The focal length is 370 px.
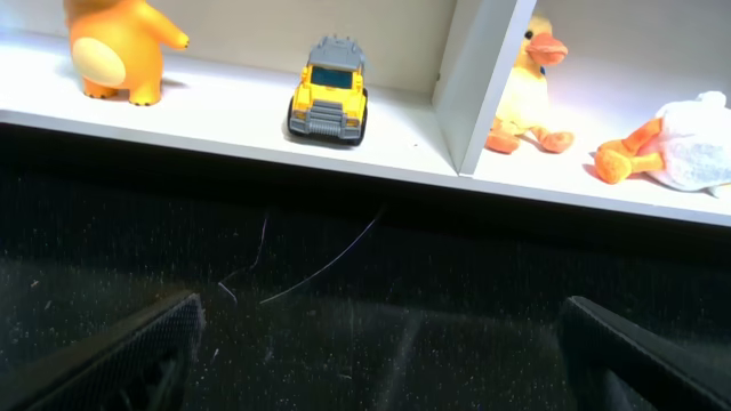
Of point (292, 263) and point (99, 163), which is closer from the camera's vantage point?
point (292, 263)

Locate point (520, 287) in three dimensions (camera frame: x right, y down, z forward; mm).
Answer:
(150, 74, 340)

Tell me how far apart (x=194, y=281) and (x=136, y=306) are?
4.2 centimetres

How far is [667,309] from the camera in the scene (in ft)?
1.141

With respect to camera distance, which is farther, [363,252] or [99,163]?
[99,163]

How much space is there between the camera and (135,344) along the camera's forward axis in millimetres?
74

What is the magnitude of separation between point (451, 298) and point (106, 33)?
348mm

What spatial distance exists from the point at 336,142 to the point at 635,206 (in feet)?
0.842

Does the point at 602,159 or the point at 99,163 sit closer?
the point at 602,159

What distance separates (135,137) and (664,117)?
1.466 ft

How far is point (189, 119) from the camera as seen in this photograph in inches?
11.99

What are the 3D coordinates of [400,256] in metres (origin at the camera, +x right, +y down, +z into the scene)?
(0.040, 0.047, 0.349)

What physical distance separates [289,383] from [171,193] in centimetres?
23.9

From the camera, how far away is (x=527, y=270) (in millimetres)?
363

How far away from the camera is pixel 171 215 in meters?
0.348

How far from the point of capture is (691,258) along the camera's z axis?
43.0 cm

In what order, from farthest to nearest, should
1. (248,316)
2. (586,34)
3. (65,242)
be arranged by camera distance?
(586,34)
(65,242)
(248,316)

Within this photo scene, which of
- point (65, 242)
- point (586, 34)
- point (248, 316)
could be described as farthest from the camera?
point (586, 34)

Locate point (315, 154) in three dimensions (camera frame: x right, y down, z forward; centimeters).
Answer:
(-3.2, -4.0, 28.8)

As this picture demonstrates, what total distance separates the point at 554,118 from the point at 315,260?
310 millimetres

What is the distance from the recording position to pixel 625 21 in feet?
1.226

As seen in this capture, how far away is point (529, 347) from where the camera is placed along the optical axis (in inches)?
11.23

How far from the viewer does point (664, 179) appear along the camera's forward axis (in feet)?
1.050
